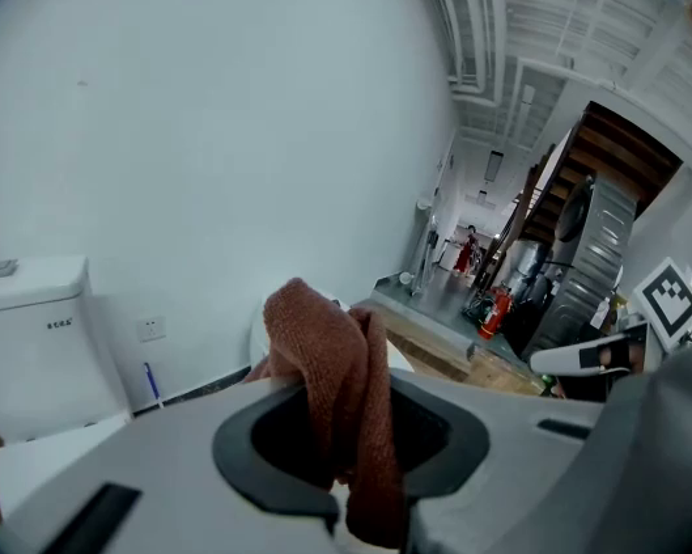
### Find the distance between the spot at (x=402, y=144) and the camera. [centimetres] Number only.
116.2

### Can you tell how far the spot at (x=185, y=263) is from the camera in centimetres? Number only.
46.6

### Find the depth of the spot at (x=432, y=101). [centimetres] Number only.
124.8

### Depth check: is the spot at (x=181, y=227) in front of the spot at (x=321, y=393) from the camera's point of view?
No.

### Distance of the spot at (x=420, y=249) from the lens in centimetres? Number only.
248.1

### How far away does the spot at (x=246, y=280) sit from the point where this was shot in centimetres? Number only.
67.3

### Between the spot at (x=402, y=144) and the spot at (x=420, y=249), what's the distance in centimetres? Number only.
154.4

